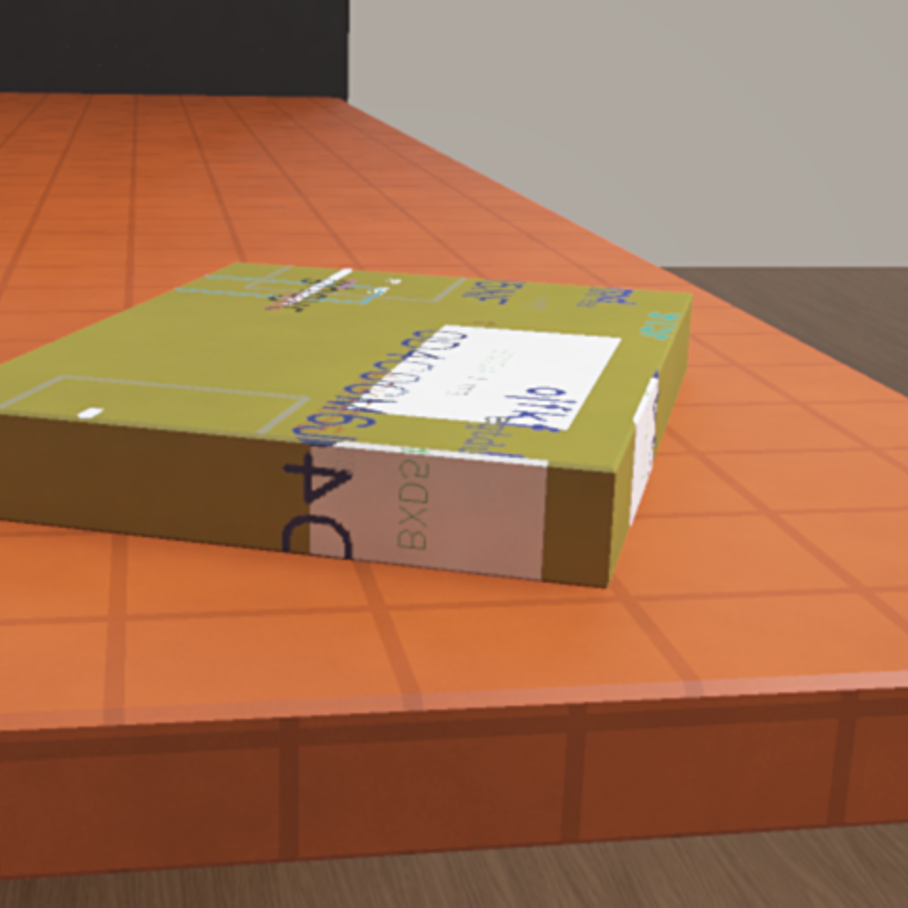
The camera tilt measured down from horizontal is 16 deg.
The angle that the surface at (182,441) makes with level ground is 89 deg.
